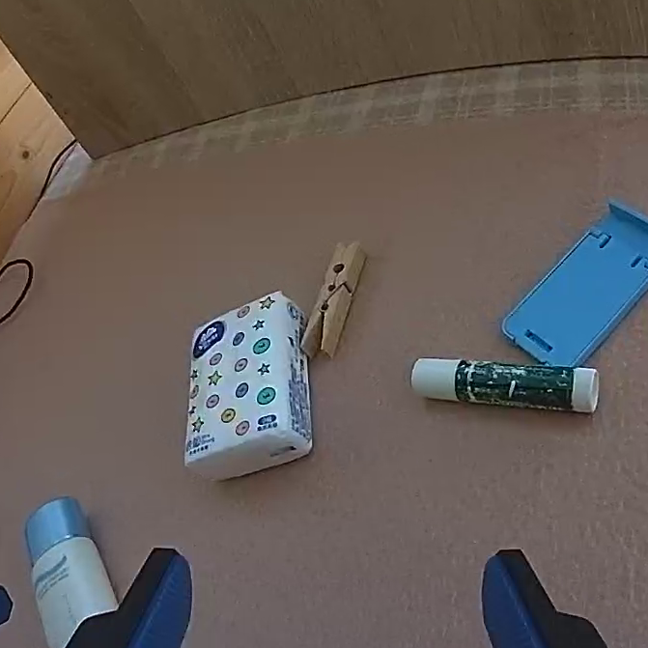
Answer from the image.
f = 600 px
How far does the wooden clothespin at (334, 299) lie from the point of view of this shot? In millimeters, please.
271mm
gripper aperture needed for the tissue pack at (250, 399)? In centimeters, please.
5.5cm
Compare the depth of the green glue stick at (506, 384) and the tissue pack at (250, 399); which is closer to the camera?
The green glue stick
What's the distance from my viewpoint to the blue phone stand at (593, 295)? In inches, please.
8.5in
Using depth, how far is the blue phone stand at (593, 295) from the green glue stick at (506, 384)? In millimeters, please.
54mm
